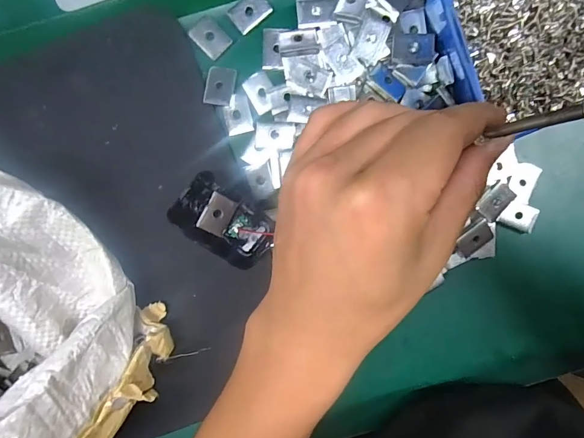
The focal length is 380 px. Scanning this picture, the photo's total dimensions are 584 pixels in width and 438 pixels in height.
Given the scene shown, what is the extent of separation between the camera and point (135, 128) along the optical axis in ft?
0.94

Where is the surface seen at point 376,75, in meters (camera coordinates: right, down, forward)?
(0.060, -0.100, 0.264)

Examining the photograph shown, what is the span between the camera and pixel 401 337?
0.976ft

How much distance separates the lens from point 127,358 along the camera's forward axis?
265 millimetres

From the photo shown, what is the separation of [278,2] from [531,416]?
329 mm

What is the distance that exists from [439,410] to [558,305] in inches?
5.08

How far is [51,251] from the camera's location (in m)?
0.25

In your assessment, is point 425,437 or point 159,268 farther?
point 159,268

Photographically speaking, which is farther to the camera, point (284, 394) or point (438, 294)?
point (438, 294)

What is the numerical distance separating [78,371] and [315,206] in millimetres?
201

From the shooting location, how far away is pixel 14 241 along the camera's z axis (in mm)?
236

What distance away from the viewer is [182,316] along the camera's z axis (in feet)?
0.98

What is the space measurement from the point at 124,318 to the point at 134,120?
0.469ft

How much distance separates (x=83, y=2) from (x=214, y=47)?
0.11 meters

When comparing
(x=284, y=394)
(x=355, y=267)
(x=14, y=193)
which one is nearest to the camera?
(x=355, y=267)

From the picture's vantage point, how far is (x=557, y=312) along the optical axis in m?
0.29

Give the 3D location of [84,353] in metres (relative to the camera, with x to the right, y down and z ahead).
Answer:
(-0.129, 0.084, 0.239)

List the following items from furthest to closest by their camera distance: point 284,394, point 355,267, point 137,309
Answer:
point 137,309
point 284,394
point 355,267

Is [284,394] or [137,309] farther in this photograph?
[137,309]

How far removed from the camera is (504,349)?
0.958 ft

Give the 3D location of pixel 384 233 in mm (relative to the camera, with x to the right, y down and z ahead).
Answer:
(30, 5, 121)

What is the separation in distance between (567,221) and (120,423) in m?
0.36

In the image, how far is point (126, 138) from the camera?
28.6 centimetres
